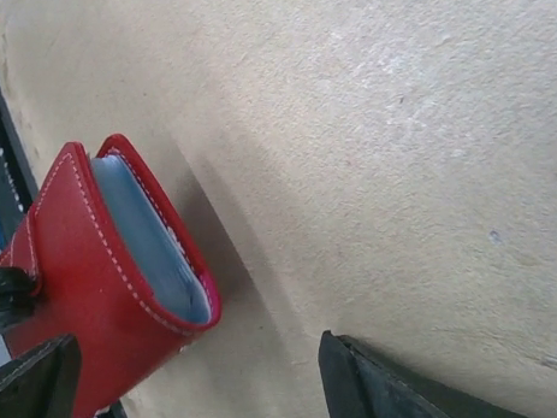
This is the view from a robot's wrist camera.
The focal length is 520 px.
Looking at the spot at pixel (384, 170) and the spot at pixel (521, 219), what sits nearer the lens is the spot at pixel (521, 219).
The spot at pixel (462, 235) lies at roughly 4.9 in from the camera.
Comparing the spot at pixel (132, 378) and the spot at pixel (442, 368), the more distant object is the spot at pixel (132, 378).
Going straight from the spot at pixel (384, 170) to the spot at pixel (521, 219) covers 1.4 in.
